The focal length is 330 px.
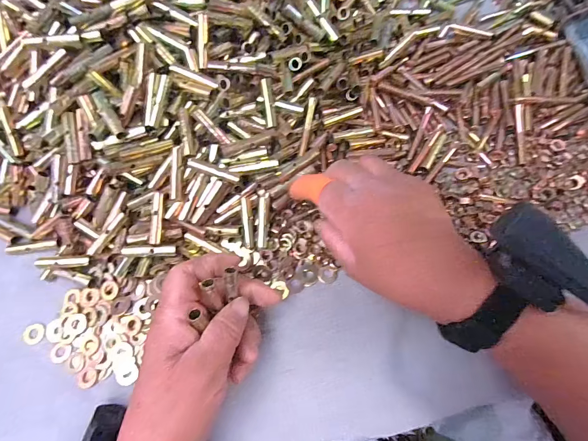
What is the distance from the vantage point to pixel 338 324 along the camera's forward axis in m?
0.27

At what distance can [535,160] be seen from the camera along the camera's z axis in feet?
1.01

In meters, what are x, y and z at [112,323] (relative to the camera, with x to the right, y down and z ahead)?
(-0.150, 0.085, 0.272)

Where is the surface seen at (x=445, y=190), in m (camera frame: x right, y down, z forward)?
(0.140, -0.028, 0.304)

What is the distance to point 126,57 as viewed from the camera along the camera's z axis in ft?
0.92

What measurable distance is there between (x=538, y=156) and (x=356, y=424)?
288mm

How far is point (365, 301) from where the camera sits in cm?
27.3

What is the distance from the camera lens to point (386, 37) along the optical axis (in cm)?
32.8

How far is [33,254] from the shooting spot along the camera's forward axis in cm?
30.0

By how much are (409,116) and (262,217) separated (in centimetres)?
17.7

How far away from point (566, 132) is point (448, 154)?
119 mm

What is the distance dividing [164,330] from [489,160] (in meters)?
0.31

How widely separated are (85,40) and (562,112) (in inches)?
17.03

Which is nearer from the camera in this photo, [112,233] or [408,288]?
[408,288]

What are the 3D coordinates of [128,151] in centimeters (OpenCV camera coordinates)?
(-13.6, -5.6, 27.0)

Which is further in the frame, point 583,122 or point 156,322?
point 583,122

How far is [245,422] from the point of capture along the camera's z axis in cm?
24.3

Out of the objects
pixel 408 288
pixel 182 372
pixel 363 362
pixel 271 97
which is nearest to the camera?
pixel 182 372

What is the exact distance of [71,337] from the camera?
0.895 ft

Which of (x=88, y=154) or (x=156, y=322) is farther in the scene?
(x=88, y=154)

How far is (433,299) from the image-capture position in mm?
213

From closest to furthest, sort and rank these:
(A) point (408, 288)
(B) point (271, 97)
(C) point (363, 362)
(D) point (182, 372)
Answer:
(D) point (182, 372) → (A) point (408, 288) → (C) point (363, 362) → (B) point (271, 97)

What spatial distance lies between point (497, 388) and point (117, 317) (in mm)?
300
